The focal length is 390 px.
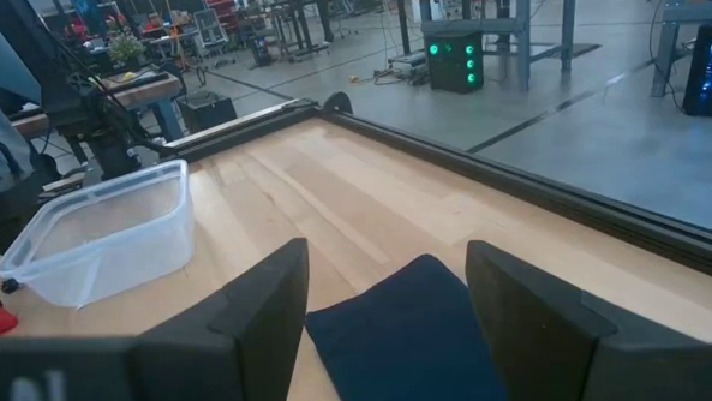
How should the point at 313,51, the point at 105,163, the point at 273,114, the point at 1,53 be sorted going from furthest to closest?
1. the point at 313,51
2. the point at 273,114
3. the point at 105,163
4. the point at 1,53

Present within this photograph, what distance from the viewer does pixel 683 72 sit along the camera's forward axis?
220.2 centimetres

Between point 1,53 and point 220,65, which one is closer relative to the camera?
point 1,53

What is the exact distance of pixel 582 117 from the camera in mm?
2143

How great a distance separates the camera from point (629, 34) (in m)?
3.11

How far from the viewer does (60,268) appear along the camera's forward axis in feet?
1.10

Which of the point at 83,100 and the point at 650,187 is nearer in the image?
the point at 83,100

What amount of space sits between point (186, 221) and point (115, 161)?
1.006ft

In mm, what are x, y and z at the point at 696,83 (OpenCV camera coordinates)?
(1627, -558, 1827)

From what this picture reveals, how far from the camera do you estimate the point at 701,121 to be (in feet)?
6.01

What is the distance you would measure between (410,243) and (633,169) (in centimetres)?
168.0

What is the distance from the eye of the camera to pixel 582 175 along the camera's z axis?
1643 millimetres

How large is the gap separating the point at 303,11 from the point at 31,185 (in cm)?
426.5

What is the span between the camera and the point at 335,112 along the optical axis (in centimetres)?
75.0

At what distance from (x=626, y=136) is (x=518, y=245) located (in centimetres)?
197.2

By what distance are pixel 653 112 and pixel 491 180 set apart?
2.18m

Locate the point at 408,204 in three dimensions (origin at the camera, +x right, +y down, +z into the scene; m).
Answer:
(0.056, 0.004, 0.414)

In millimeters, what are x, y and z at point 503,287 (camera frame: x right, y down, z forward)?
(33, 19, 86)

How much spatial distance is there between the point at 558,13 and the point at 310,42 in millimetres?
2358

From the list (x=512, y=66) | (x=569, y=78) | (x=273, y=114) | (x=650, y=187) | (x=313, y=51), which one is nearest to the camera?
(x=273, y=114)

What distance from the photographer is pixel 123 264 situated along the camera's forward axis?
1.182 feet

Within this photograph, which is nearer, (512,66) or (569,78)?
(569,78)

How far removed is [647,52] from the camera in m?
2.76
